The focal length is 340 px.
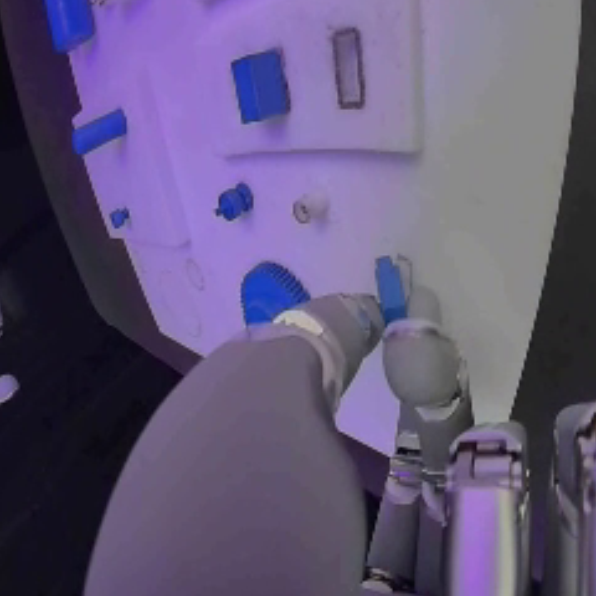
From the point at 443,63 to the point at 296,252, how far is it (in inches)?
4.37

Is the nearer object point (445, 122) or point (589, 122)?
point (589, 122)

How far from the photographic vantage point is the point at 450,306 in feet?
0.467

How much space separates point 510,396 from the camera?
5.55 inches

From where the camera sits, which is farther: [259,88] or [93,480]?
[93,480]

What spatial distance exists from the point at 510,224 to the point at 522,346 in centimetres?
4.7

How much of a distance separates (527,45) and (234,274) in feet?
0.664

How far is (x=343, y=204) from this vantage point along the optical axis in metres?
0.156

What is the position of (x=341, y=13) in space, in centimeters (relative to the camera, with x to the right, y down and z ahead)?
(1.2, -8.6, 11.3)

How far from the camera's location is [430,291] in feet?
0.467

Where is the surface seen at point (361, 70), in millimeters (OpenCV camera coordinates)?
(21, -68, 117)

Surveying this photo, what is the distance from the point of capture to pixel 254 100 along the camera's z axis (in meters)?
0.132

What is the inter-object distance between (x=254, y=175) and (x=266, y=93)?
0.175 feet

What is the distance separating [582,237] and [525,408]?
79 millimetres

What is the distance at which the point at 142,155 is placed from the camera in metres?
0.226

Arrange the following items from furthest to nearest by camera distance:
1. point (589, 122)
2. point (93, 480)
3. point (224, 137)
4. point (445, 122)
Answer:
point (93, 480) → point (224, 137) → point (445, 122) → point (589, 122)

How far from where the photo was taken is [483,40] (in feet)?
0.299

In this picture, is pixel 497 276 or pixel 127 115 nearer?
pixel 497 276

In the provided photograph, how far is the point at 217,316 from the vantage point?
0.290 meters

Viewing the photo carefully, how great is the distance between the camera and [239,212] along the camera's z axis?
0.629 feet

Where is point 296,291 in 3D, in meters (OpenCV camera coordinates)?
(-0.001, -0.003, 0.196)

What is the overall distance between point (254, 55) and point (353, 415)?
192mm

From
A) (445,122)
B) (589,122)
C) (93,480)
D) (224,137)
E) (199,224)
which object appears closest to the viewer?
(589,122)
